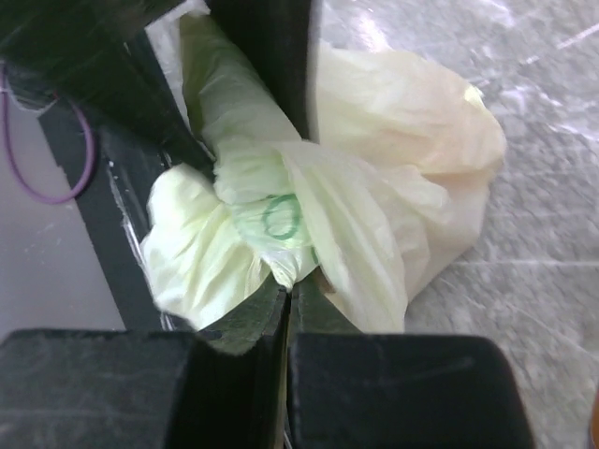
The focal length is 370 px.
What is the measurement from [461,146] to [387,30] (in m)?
0.16

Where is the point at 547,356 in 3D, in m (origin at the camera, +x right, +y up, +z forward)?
(0.200, -0.112, 0.302)

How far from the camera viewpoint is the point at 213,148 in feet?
0.40

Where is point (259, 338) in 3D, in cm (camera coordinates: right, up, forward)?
(-0.9, -2.3, 7.2)

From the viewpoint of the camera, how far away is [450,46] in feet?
1.04

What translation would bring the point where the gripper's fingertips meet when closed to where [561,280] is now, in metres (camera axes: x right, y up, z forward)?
(0.214, -0.029, 0.149)

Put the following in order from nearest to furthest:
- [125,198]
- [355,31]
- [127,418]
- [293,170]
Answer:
[127,418] < [293,170] < [355,31] < [125,198]

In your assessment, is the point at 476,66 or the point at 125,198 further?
the point at 125,198

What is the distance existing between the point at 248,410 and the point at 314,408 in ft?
0.11

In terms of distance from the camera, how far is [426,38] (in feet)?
1.06

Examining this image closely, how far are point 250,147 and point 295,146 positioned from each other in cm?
1.5

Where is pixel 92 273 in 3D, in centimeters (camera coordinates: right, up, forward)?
(-24.1, -5.7, 41.0)

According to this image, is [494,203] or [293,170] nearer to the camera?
[293,170]

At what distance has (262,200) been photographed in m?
0.12

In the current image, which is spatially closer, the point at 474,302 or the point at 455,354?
the point at 455,354

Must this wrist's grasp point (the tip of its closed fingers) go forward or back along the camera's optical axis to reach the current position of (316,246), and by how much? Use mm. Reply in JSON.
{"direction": "back", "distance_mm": 30}

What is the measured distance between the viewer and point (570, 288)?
297 millimetres

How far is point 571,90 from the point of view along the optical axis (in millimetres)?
295

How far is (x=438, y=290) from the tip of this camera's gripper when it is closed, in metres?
0.21

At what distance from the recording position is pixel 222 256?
0.12 m

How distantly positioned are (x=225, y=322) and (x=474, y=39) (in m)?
0.33

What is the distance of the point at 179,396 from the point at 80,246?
1.487 ft

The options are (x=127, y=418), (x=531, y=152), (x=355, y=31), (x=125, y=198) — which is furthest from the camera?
(x=125, y=198)

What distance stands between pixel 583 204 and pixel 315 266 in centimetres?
28.3

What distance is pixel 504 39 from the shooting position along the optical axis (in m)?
0.31

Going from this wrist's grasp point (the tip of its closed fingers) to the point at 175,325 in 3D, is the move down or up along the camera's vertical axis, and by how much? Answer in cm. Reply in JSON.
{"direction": "down", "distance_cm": 8.9}

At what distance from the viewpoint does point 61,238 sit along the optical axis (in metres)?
0.42
